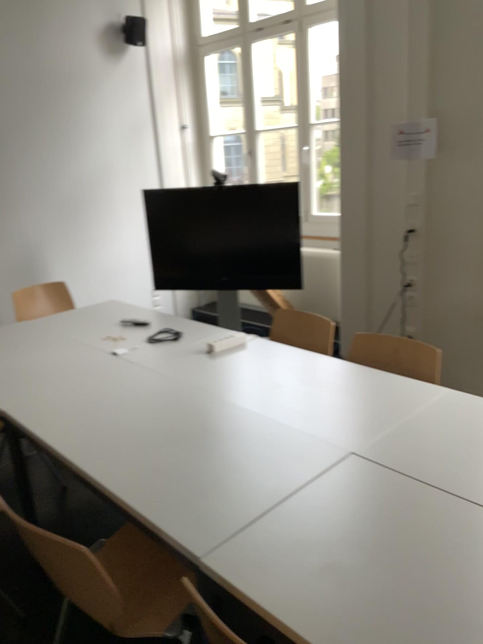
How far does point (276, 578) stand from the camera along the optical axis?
1.16 metres

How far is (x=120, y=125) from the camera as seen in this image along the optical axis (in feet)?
15.9

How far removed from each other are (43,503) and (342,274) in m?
2.43

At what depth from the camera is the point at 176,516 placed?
139 cm

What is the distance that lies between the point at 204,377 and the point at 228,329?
1.86 meters

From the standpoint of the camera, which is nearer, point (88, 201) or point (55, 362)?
point (55, 362)

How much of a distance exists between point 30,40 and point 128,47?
2.97ft

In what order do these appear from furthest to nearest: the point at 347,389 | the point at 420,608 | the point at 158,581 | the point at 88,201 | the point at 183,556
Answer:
the point at 88,201, the point at 347,389, the point at 158,581, the point at 183,556, the point at 420,608

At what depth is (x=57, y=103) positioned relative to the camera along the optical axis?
4.41 meters

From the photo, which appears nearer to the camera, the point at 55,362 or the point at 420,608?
the point at 420,608

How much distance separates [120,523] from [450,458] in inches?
57.0

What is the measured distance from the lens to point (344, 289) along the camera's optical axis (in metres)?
3.90

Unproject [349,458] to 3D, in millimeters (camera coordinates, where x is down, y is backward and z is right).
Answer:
(422, -1598, 322)

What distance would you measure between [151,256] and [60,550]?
3453 millimetres

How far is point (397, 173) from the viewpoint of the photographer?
11.3 feet

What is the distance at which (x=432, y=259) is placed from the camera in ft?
11.2

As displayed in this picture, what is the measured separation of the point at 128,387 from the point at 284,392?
25.0 inches

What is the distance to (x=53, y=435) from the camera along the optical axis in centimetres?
184

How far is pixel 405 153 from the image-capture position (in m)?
3.32

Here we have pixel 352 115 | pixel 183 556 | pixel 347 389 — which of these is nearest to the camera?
pixel 183 556

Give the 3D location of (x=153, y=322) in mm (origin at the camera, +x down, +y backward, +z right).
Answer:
(40, -3098, -497)

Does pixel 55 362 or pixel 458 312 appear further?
pixel 458 312

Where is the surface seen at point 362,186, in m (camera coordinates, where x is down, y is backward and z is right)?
(-0.86, -3.64, 0.82)
